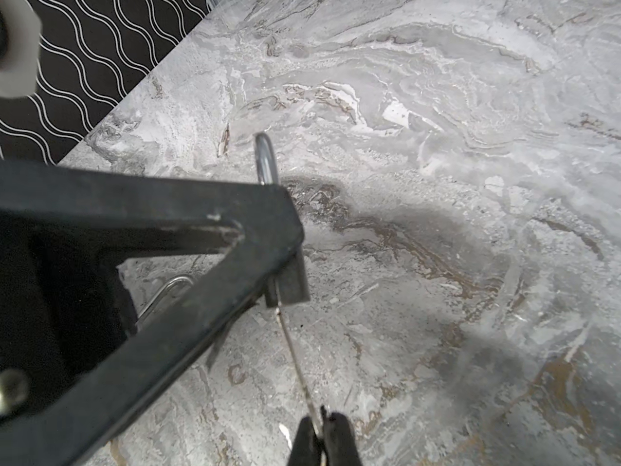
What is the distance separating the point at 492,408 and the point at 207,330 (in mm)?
149

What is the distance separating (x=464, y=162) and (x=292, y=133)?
6.54 inches

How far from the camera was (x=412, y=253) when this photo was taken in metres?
0.211

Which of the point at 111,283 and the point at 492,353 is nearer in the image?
the point at 111,283

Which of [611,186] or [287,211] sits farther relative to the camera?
[611,186]

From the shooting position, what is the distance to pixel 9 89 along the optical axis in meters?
0.107

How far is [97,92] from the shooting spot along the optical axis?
577 millimetres

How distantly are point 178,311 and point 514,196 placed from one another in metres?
0.212

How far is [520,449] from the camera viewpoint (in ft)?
0.456

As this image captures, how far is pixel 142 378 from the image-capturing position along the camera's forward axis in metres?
0.063

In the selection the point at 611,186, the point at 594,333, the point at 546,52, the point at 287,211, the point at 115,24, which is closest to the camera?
the point at 287,211

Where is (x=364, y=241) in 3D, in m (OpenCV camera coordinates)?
(0.038, 0.006, 0.230)

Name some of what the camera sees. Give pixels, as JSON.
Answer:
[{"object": "edge-on key", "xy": [292, 348]}]

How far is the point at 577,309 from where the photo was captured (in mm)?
159

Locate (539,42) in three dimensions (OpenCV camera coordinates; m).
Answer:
(0.190, -0.147, 0.269)

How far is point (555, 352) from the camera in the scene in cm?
15.4

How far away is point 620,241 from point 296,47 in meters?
0.381

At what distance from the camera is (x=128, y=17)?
584 mm
